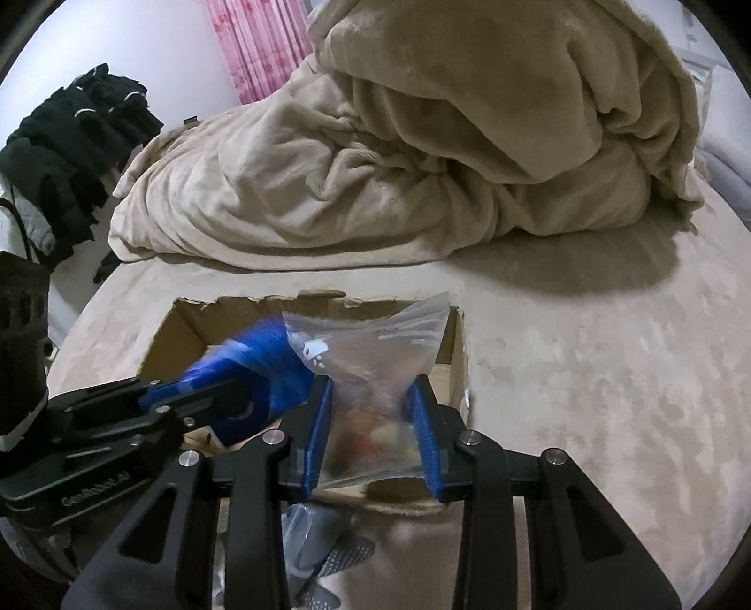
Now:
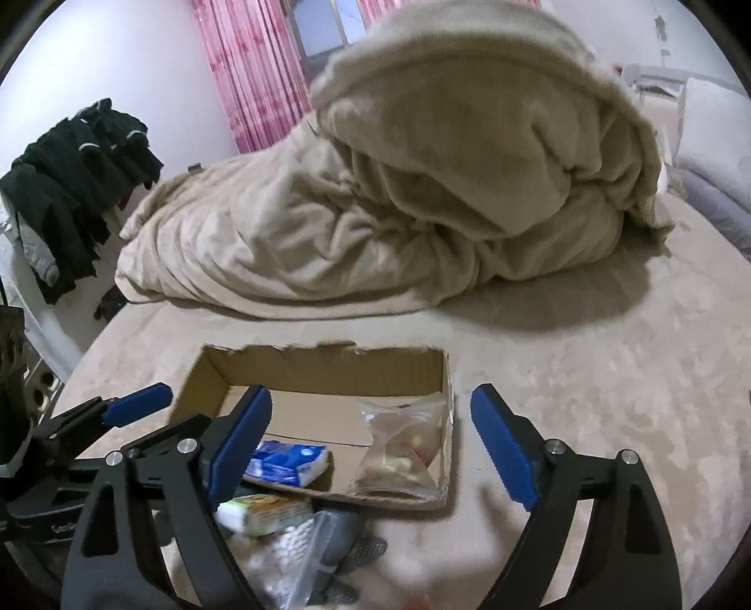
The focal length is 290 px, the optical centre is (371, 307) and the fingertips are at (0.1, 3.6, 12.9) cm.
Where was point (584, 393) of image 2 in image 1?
[615, 374]
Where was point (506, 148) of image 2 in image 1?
[538, 69]
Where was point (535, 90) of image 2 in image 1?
[571, 9]
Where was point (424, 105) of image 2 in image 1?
[436, 15]
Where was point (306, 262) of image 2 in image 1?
[297, 204]
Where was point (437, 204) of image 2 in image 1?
[451, 138]
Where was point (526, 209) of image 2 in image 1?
[555, 150]
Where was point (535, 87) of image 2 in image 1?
[570, 7]
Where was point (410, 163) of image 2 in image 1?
[419, 85]
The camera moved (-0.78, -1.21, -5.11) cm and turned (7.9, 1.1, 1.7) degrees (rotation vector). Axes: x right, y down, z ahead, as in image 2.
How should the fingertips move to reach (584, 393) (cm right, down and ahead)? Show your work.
Same point in image 1: (615, 374)
Lens distortion: too large to triangulate
Depth ≈ 21.8 cm
Right of the camera ≈ 20.9 cm
Down from the camera ≈ 8.4 cm
Offset = (right, down, depth) − fingertips = (20.9, 8.4, 21.8) − (0.1, 3.6, 12.9) = (20.8, 4.8, 8.9) cm
If I closed now, would that point be between the fingertips? no
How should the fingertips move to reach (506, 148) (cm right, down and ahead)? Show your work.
Same point in image 1: (538, 69)
Lens distortion: too large to triangulate
Depth ≈ 19.0 cm
Right of the camera ≈ 10.9 cm
Down from the camera ≈ -12.8 cm
Offset = (right, down, depth) − fingertips = (10.9, -12.8, 19.0) − (0.1, 3.6, 12.9) = (10.8, -16.4, 6.1) cm
If I closed now, would that point be between the fingertips? no
